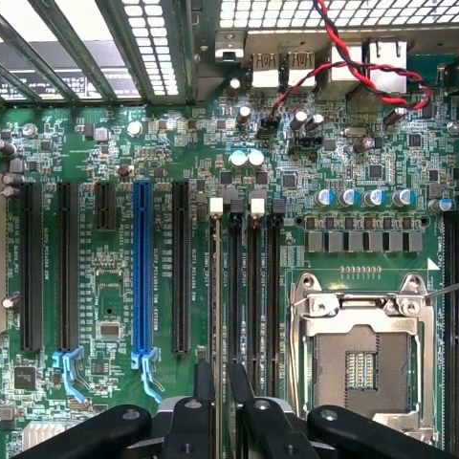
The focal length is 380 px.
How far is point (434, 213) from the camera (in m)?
0.20
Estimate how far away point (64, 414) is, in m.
0.21
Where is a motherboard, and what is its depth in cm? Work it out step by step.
Position in the image: (138, 244)
Opposite edges: (214, 98), (222, 417)
Apparent size = sqrt((222 - 214)^2 + (417 - 98)^2) = 319 px
Actual size ≈ 17.1 cm
Distance = focal length * actual size / apparent size = 380 * 17.1 / 319 = 20.4 cm
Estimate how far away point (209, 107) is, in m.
0.20
